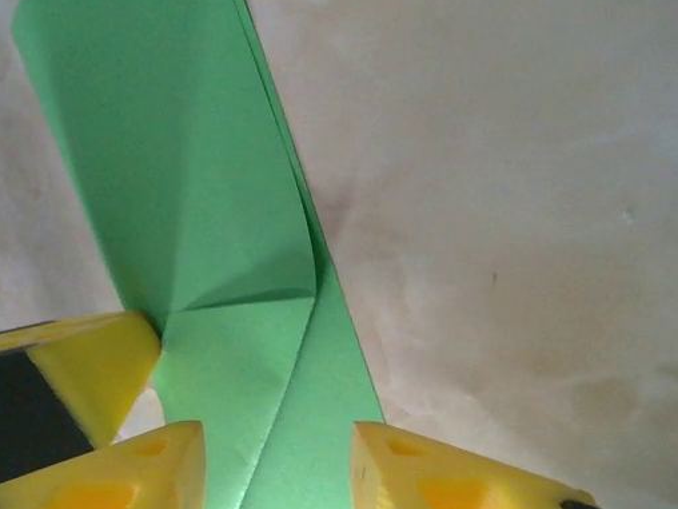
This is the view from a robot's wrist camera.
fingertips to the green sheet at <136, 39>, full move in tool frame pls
left by 3.5 centimeters, up by 6.3 centimeters and forward by 7.1 centimeters
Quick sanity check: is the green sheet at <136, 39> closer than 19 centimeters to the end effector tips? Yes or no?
yes
